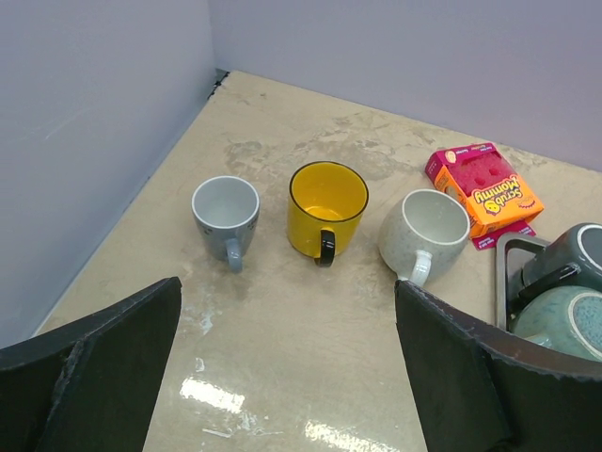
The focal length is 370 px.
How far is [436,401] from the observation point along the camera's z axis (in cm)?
10.3

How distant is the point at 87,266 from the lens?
0.411m

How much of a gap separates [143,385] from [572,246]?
0.451 meters

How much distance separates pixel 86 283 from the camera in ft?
1.313

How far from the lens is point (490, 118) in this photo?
23.67 inches

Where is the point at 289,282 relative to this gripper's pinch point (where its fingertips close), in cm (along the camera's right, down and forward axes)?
(-1.3, 3.9, 28.2)

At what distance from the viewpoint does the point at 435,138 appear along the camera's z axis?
2.017 feet

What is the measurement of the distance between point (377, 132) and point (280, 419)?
452 mm

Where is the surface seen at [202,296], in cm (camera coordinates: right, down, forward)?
(-11.6, 7.5, 40.8)

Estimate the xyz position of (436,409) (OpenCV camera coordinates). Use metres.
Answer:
(0.037, 0.051, 0.103)

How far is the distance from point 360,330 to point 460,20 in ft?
1.456

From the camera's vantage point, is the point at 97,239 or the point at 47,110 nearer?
the point at 47,110

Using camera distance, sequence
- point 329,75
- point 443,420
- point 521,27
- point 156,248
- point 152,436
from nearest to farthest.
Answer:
point 443,420 < point 152,436 < point 156,248 < point 521,27 < point 329,75

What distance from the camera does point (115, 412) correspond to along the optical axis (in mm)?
97

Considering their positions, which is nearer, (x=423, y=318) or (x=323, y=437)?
(x=423, y=318)

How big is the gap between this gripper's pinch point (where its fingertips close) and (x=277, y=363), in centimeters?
25.6

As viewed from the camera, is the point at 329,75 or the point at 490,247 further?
the point at 329,75

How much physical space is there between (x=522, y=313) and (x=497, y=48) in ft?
1.223

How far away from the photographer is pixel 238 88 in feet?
2.073

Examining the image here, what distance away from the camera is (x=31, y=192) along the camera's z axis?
351 mm

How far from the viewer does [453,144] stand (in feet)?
2.011

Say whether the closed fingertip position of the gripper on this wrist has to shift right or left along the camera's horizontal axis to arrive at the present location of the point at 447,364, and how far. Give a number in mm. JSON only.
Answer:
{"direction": "right", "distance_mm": 45}

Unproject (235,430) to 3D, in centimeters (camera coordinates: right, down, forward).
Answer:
(-6.6, 18.7, 33.7)

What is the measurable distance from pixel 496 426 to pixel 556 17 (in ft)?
1.923

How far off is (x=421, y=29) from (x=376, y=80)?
0.103 meters

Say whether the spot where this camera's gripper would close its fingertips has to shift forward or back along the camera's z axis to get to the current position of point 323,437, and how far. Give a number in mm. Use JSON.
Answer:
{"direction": "forward", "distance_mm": 194}

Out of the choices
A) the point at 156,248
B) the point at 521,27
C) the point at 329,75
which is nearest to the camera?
the point at 156,248
